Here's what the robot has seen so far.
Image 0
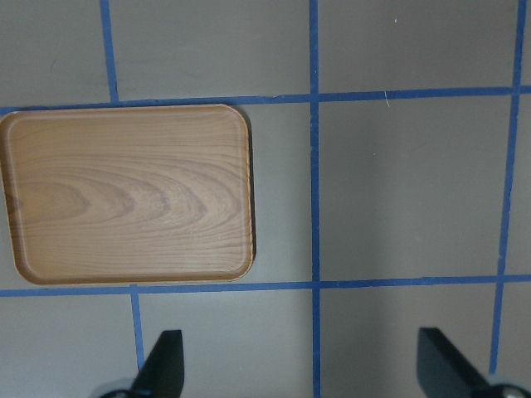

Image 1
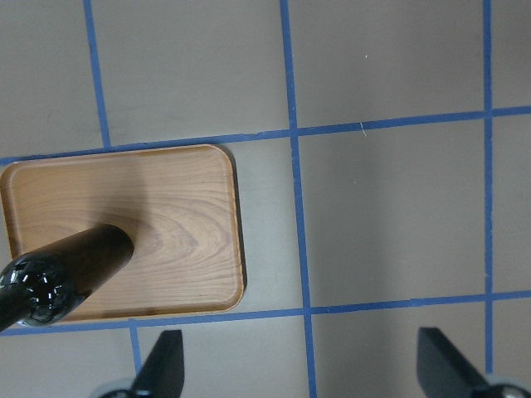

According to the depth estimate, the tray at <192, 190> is 50.2 cm from the camera.
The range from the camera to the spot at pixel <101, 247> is 44.7 cm.
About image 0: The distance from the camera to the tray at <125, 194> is 48.7 cm.
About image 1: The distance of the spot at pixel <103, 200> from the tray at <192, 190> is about 12.0 cm.
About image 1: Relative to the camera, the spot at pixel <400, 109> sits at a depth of 48.0 cm.
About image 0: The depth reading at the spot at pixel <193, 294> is 51.3 cm.
